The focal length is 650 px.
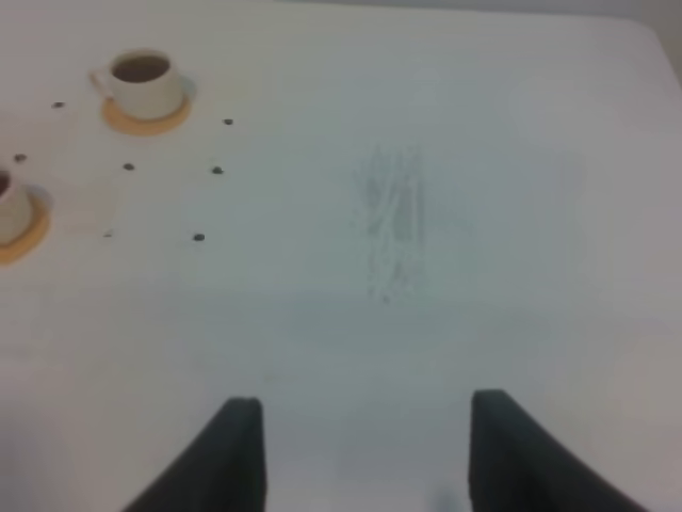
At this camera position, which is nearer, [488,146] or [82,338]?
[82,338]

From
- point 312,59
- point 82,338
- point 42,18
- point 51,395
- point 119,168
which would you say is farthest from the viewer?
point 42,18

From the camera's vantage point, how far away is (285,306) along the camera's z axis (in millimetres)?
427

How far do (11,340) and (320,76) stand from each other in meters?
0.342

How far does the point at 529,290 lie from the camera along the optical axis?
1.435 feet

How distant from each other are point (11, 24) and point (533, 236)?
1.781 ft

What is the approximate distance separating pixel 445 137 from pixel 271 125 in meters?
0.147

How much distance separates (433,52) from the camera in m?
0.622

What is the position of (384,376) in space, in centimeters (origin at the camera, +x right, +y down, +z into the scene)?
(2.5, 7.2, 39.4)

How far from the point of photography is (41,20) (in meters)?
0.651

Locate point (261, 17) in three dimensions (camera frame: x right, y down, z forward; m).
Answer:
(-0.082, -0.242, 0.659)

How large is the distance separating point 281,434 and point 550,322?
7.30 inches

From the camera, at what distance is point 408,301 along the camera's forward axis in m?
0.431

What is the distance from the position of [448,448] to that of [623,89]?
0.392m

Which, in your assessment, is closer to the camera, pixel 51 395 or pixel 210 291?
pixel 51 395

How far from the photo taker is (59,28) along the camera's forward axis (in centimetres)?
64.3

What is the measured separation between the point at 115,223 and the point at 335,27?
1.020ft

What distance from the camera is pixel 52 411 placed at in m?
0.377

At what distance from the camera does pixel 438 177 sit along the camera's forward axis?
0.510 meters

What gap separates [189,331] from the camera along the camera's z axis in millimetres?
414

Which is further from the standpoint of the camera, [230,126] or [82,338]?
[230,126]

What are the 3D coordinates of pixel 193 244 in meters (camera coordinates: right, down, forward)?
(-0.107, -0.009, 0.462)

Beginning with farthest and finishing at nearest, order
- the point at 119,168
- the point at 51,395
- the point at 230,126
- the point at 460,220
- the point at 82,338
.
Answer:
the point at 230,126 → the point at 119,168 → the point at 460,220 → the point at 82,338 → the point at 51,395
